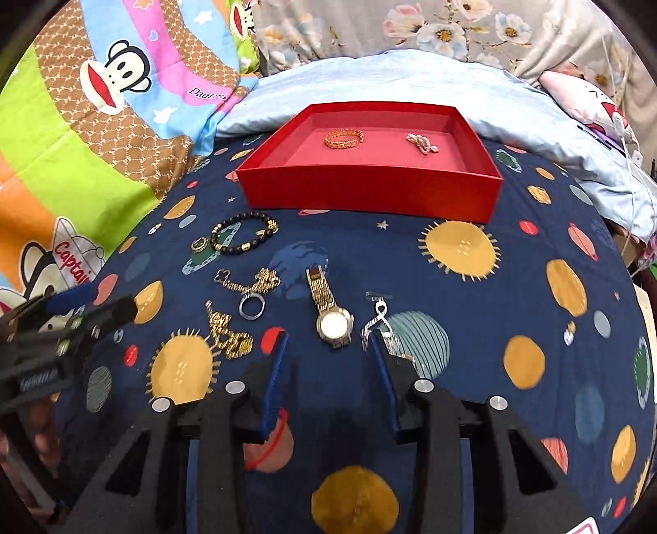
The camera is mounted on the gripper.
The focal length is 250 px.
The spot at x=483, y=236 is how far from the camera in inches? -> Approximately 7.4 inches.
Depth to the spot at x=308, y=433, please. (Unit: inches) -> About 4.8 inches from the camera.
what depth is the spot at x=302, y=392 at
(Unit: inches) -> The spot at x=302, y=392 sits about 5.4 inches away.
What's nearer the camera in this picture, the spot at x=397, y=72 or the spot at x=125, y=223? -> The spot at x=125, y=223 is in front.
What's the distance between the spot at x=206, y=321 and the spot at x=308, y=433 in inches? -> They're about 4.4 inches apart.
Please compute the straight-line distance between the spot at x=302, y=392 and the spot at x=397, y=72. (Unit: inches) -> roughly 35.7 inches
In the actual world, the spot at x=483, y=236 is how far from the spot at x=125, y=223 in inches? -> Close to 18.1 inches.
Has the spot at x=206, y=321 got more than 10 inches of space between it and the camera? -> no
